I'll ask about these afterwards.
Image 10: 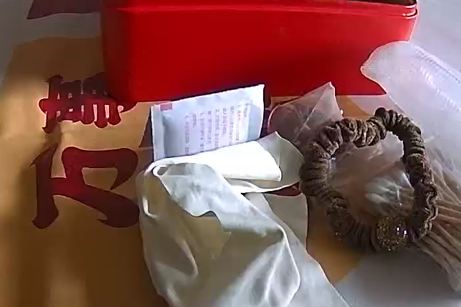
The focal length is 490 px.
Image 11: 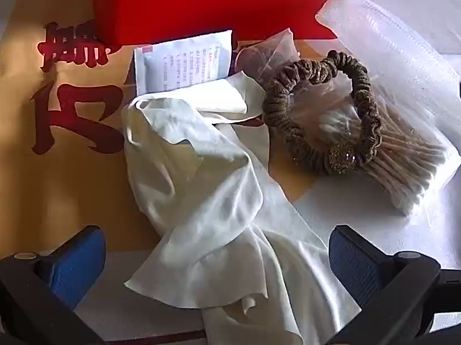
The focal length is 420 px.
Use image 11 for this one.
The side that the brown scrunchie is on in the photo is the right.
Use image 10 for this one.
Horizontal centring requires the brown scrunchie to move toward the left.
